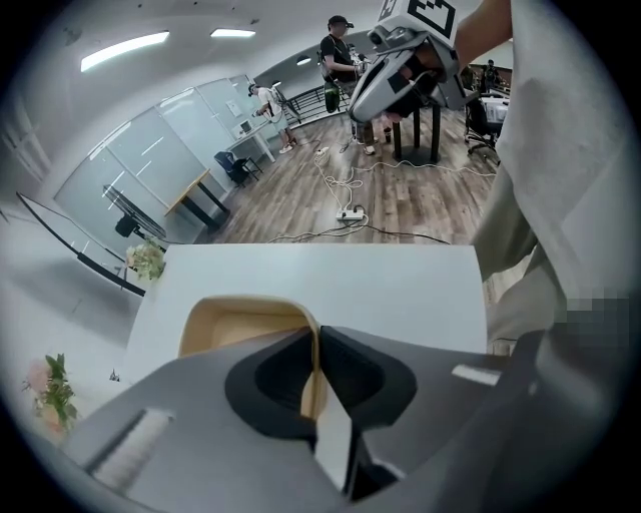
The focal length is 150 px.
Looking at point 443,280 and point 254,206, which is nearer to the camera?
point 443,280

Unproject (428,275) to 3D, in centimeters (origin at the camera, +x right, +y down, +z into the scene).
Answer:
(10.7, 2.2, 12.5)

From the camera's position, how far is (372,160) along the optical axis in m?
1.606

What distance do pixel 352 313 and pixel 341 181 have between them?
1.681m

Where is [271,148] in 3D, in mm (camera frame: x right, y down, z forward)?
(-1223, -2863, 3599)

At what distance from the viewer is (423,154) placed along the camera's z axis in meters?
1.362

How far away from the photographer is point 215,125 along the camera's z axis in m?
2.348

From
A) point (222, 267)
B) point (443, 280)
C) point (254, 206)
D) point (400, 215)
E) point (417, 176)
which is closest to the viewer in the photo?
point (443, 280)

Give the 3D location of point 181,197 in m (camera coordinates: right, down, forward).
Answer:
(-1.700, -0.693, 1.474)

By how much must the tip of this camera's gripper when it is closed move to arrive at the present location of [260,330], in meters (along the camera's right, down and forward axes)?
(-0.066, 0.027, 0.032)

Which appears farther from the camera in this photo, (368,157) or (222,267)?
(368,157)

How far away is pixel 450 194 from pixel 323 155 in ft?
6.106

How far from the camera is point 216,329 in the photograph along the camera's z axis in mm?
149

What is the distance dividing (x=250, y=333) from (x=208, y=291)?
150 mm

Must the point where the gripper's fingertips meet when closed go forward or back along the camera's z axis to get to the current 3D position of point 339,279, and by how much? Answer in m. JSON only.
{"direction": "forward", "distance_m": 0.049}

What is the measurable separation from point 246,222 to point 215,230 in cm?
75.7

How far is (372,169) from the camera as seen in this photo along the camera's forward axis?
150.7 centimetres

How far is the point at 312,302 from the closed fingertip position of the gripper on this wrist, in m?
0.046

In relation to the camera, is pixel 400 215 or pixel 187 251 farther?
pixel 400 215

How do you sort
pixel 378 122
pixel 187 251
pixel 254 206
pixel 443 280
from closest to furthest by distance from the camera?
pixel 443 280 → pixel 187 251 → pixel 254 206 → pixel 378 122

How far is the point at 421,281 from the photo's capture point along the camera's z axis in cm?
12.5

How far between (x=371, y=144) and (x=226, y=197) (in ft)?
9.361

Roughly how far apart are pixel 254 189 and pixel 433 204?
8.205 feet

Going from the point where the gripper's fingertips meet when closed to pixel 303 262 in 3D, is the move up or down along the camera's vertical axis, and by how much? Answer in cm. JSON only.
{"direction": "up", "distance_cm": 4.2}

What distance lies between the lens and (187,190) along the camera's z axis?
1513 millimetres

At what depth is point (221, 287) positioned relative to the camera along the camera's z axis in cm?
22.2

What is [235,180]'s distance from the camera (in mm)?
2827
